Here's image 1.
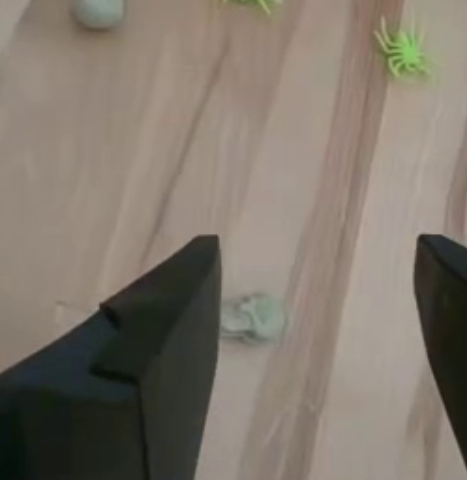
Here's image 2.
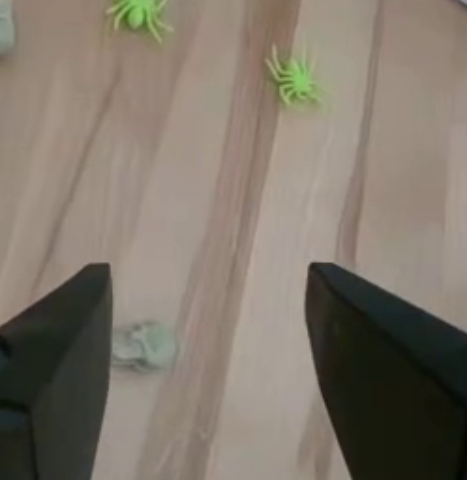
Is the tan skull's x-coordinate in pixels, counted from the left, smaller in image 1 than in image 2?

No

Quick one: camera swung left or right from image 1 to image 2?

Right

